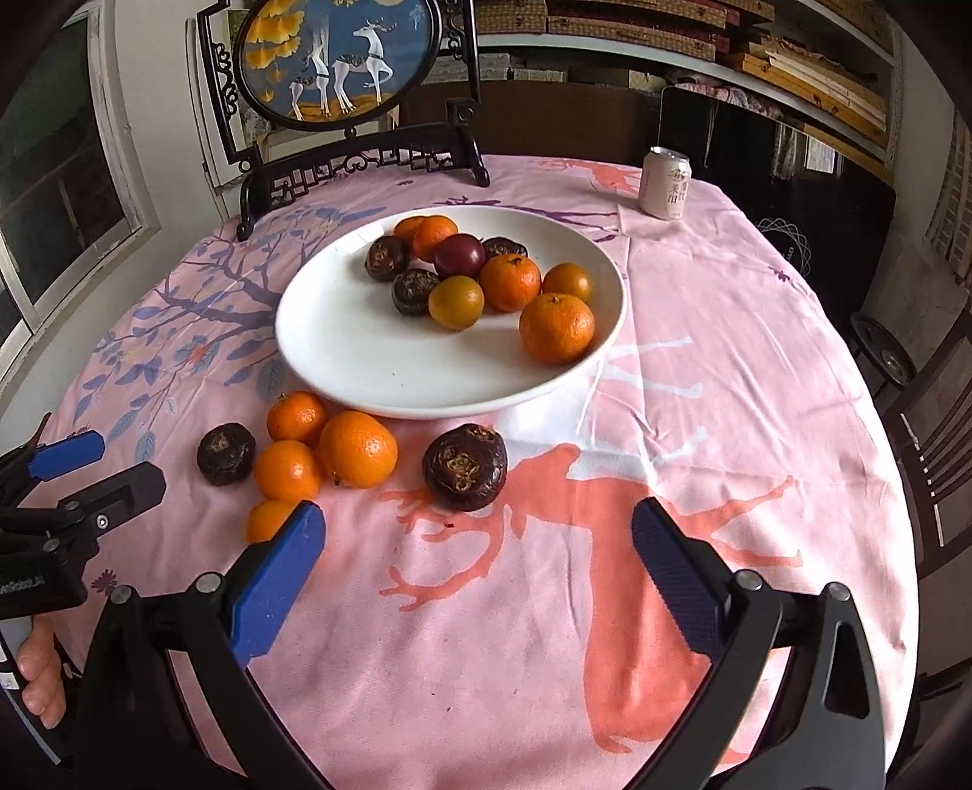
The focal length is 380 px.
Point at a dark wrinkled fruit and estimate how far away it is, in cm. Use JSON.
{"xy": [463, 467], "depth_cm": 17.3}
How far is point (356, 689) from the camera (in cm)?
11.9
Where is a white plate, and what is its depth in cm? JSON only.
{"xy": [342, 335], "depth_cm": 25.6}
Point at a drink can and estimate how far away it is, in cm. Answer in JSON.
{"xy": [666, 171], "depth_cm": 35.1}
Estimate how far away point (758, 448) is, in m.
0.183
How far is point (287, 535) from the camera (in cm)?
8.7
